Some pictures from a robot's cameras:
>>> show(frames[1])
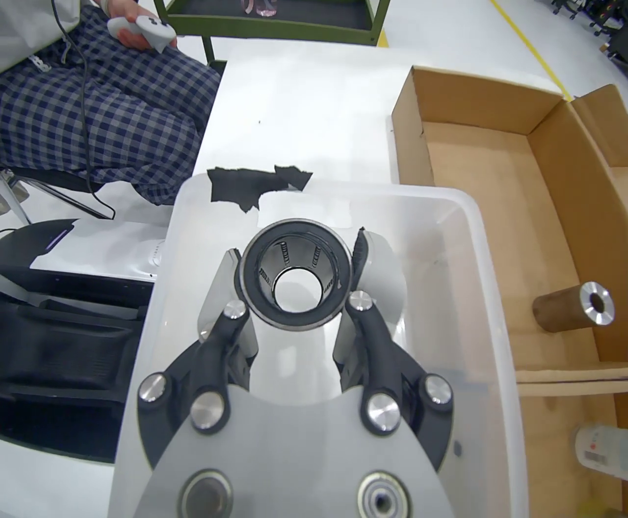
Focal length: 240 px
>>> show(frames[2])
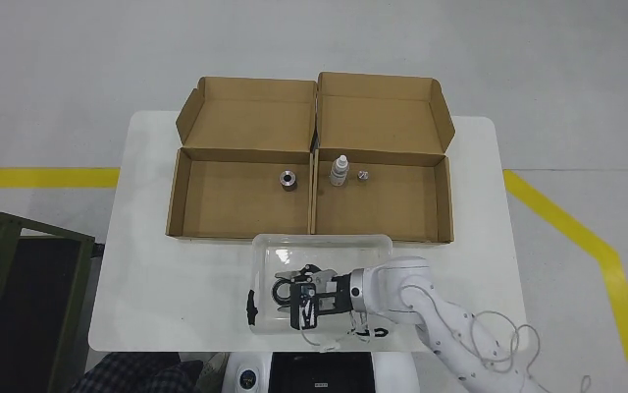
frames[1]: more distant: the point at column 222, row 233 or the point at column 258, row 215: The point at column 222, row 233
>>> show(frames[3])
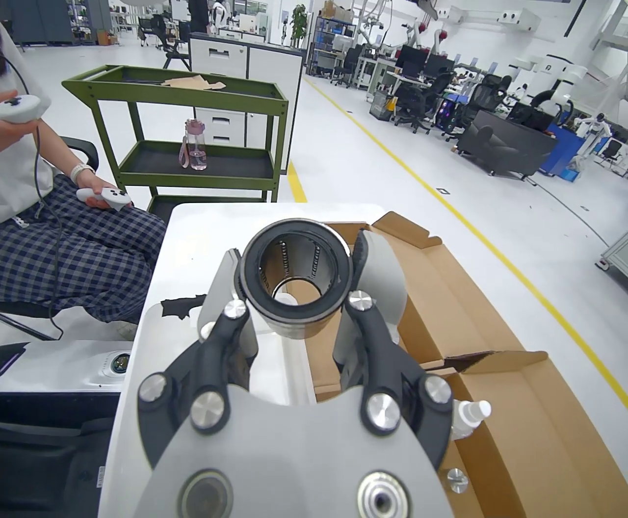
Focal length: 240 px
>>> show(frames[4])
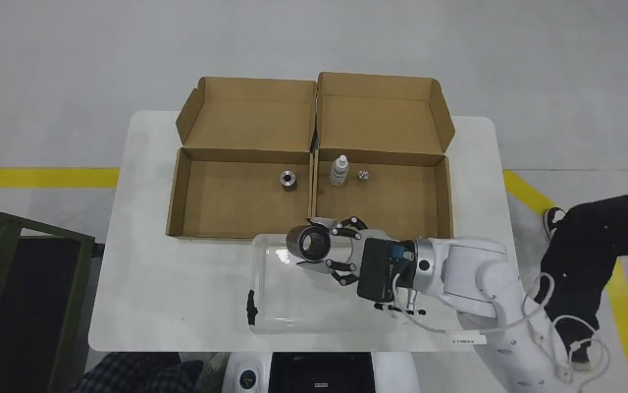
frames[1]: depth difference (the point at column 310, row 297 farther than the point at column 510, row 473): 5.0 in
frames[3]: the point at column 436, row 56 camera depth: 135.8 in
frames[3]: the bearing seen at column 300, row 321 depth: 3.8 in
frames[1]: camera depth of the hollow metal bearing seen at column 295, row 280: 9.1 in
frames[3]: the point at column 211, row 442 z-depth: 2.0 in
